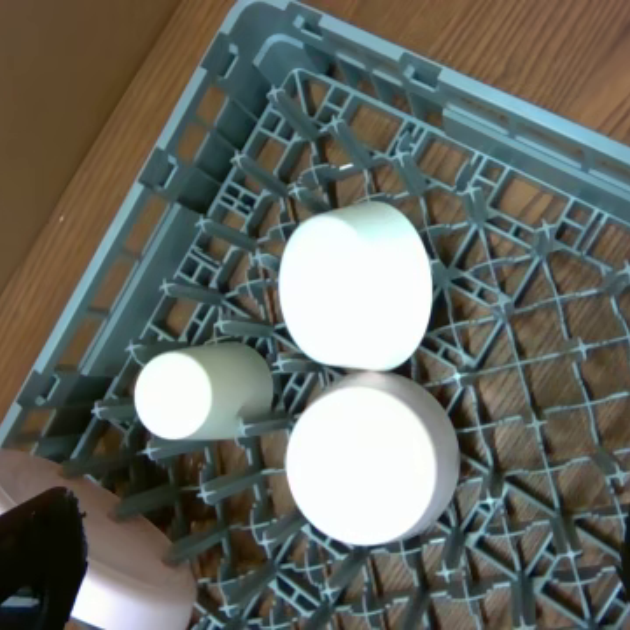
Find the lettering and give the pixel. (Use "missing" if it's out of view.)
missing
Point to a dish rack. (Use "missing" if it's out of view.)
<620, 403>
